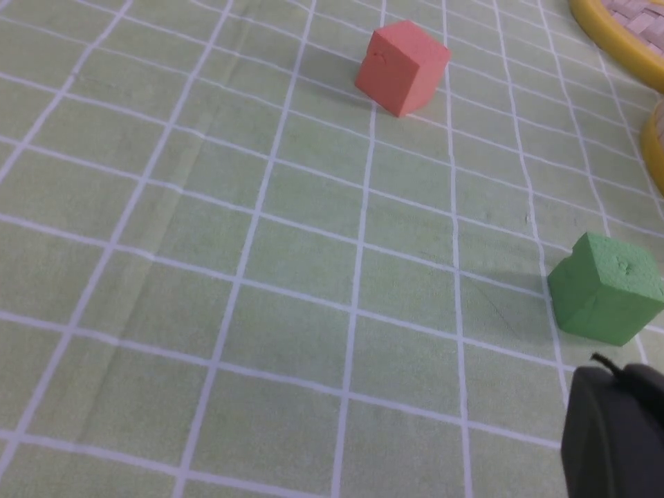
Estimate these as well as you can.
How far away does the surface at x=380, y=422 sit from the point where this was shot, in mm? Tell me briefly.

Relative to the camera, the surface at x=380, y=422 sits at a depth of 225 millimeters.

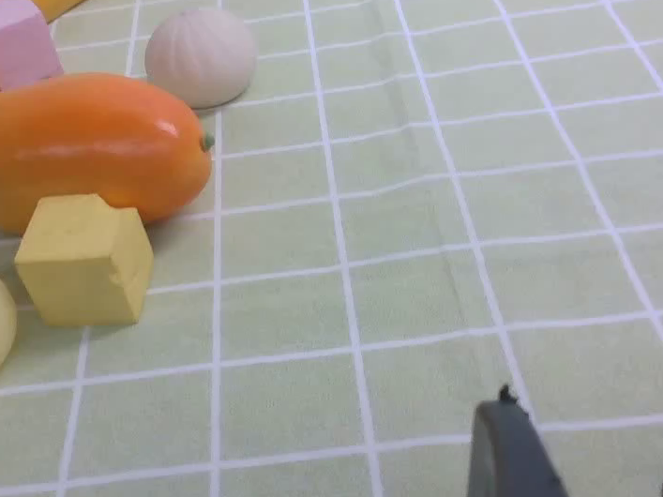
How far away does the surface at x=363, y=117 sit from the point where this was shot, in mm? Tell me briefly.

Relative to the camera, the surface at x=363, y=117 sits at a depth of 395 millimeters.

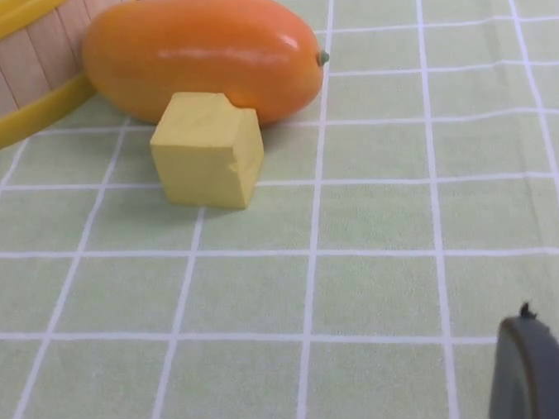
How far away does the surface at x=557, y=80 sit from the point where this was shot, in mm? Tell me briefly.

Relative to the camera, the surface at x=557, y=80 sits at a depth of 360 millimeters.

